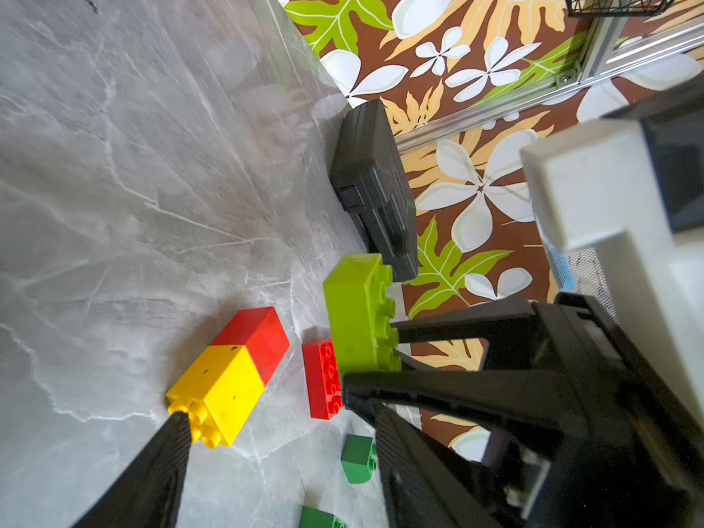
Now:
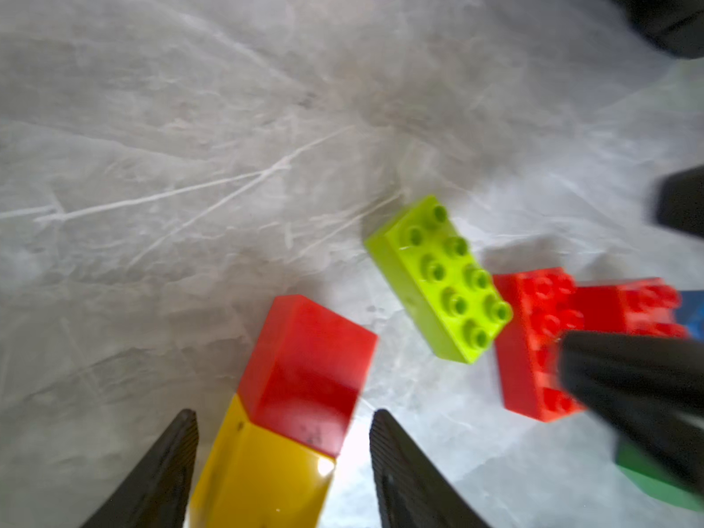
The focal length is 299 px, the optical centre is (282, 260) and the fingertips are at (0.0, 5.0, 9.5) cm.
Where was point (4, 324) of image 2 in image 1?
[112, 251]
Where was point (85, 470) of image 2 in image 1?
[125, 363]
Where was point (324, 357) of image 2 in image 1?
[272, 333]
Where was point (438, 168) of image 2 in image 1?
[304, 278]
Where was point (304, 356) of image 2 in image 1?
[266, 331]
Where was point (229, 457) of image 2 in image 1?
[228, 361]
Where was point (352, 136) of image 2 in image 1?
[278, 244]
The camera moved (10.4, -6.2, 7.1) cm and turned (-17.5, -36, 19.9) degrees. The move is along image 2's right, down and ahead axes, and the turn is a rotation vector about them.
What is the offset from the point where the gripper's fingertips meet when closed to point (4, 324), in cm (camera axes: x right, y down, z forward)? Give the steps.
In image 1: (112, 251)
Lens distortion: small
Corrected for the turn = (112, 251) rotated by (17.5, 36, -19.9) degrees = (302, 185)
Disparity in x = 302 - 4 = 298 px
Pixels from centre = 302 - 282 = 20 px
Depth = (focal length × move right - pixels from centre × move ahead) / disparity = (299 × 10.4 - 20 × 7.1) / 298 = (3109.6 - 142) / 298 = 2967.6 / 298 = 10.0 cm
Right of the camera = (x - centre x) × depth / focal length = (4 - 282) × 10.0 / 299 = -9.3 cm
Down from the camera = (y - centre y) × depth / focal length = (324 - 260) × 10.0 / 299 = 2.1 cm
Offset = (right, down, depth) - fingertips = (-9.3, 2.1, 10.0) - (0.0, 5.0, 9.5) = (-9.3, -2.9, 0.5) cm
Between the fingers? no
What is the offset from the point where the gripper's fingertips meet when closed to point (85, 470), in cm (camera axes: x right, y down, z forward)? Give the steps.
In image 1: (125, 363)
Lens distortion: small
Corrected for the turn = (125, 363) rotated by (17.5, 36, -19.9) degrees = (349, 272)
Disparity in x = 349 - 85 = 264 px
Pixels from centre = 349 - 282 = 67 px
Depth = (focal length × move right - pixels from centre × move ahead) / disparity = (299 × 10.4 - 67 × 7.1) / 264 = (3109.6 - 475.7) / 264 = 2633.9 / 264 = 10.0 cm
Right of the camera ≈ -6.6 cm
Down from the camera ≈ 6.6 cm
Offset = (right, down, depth) - fingertips = (-6.6, 6.6, 10.0) - (0.0, 5.0, 9.5) = (-6.6, 1.6, 0.5) cm
Between the fingers? no
